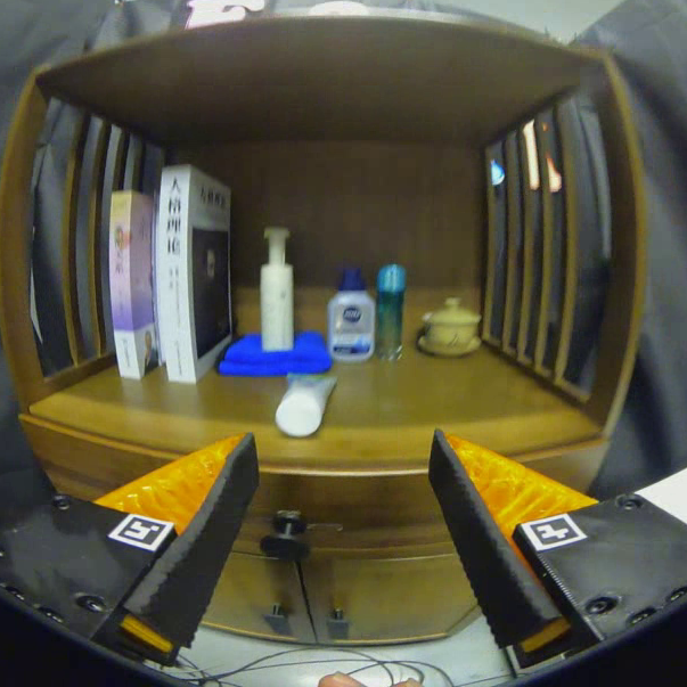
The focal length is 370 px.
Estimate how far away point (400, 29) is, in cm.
23.3
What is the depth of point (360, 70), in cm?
31.4
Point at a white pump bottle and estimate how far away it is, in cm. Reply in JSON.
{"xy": [276, 292], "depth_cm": 48.4}
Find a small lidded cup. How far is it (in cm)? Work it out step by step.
Location: (451, 327)
Opposite edges: (422, 327), (479, 327)
Size in the image = 479 − 422 = 57 px
Physical size ≈ 8.1 cm
Depth = focal length × physical size ÷ size in the image = 370 × 8.1 ÷ 57 = 52.6 cm
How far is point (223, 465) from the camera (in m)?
0.110
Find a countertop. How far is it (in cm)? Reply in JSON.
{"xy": [400, 408], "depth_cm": 34.4}
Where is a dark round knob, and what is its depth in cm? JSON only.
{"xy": [287, 524], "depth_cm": 22.9}
